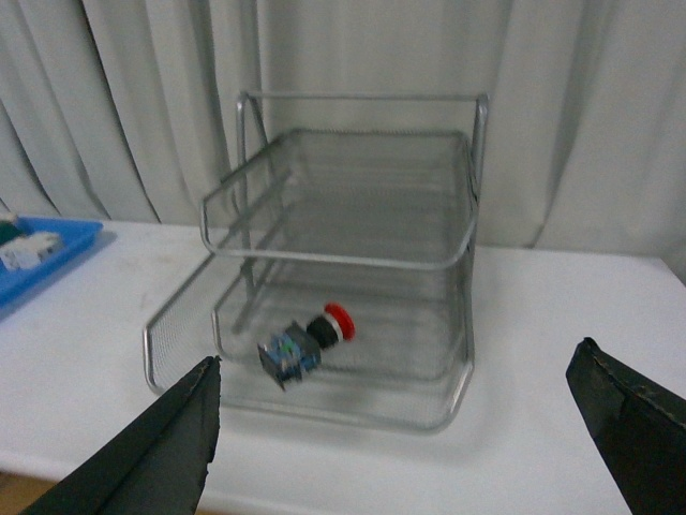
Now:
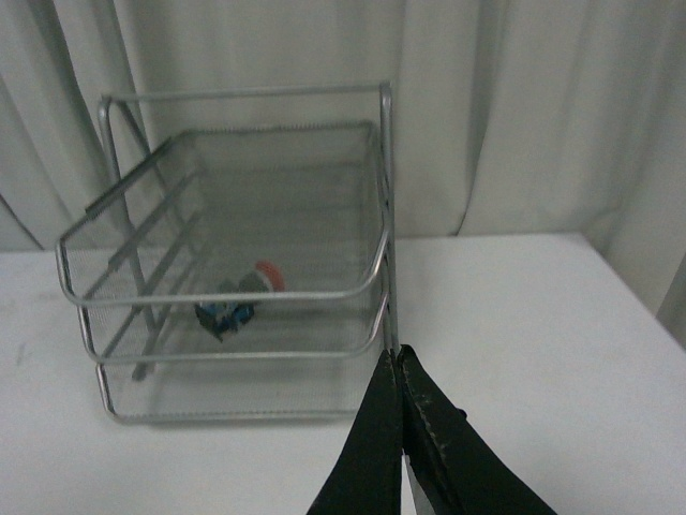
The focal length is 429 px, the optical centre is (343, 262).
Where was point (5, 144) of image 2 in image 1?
[149, 130]
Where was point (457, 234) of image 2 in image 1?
[532, 246]
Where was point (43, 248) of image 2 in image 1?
[161, 221]
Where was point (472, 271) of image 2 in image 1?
[544, 281]
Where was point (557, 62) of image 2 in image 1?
[653, 87]
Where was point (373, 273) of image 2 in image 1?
[459, 251]
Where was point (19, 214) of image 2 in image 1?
[148, 190]
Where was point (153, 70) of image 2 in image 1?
[277, 75]
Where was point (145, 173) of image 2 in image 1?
[262, 159]
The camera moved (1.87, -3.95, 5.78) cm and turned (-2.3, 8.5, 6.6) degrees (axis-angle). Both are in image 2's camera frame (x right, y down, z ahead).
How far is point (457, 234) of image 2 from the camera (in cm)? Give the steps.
In image 1: (532, 246)
Lens distortion: small
Corrected for the turn = (532, 246) rotated by (2.3, -8.5, -6.6) degrees = (457, 213)
Disparity in y = 213 - 234 = -21 px
Pixels from centre = 213 - 262 = -49 px
Depth = (focal length * move down - pixels from centre * move ahead) / disparity = (429 * (-3.95) - (-49) * 5.78) / (-21) = (-1694.55 - (-283.22)) / (-21) = -1411.33 / (-21) = 67.2 cm
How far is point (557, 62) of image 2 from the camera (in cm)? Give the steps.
In image 1: (653, 87)
Lens distortion: small
Corrected for the turn = (653, 87) rotated by (2.3, -8.5, -6.6) degrees = (549, 54)
Disparity in x = 549 - 557 = -8 px, too small to triangulate
Estimated depth ~ 51.8 cm
